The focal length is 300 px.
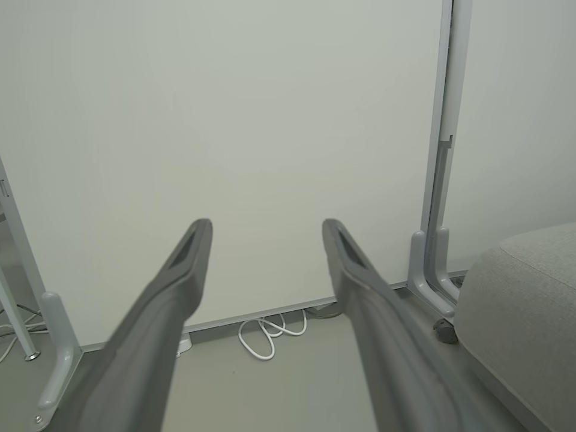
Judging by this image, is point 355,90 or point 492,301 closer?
point 492,301

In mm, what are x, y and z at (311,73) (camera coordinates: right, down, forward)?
(51, -311, 633)

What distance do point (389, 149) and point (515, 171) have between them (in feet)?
1.425

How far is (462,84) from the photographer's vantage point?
0.731 meters

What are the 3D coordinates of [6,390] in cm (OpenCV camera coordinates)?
(-71.8, 44.7, 69.5)

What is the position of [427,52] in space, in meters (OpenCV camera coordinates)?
(0.328, -0.385, 0.682)

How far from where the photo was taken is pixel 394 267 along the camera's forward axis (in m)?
0.887

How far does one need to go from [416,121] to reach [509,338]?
0.505 m

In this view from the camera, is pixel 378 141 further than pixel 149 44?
Yes

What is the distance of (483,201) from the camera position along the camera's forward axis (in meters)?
0.883

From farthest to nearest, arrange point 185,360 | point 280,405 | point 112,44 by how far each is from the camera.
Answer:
point 185,360
point 280,405
point 112,44

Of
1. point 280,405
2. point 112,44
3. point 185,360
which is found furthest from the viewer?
point 185,360

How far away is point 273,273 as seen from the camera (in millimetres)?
789

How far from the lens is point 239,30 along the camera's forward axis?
568 mm

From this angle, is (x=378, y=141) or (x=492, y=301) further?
(x=378, y=141)

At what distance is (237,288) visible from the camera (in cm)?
77.7

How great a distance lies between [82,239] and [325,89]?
639 mm

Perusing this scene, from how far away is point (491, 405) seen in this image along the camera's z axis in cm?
61.5

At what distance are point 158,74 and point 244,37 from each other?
188mm

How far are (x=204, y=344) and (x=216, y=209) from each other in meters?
0.406

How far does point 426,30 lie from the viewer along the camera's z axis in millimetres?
663

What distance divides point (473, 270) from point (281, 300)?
467mm

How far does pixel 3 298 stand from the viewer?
729 millimetres
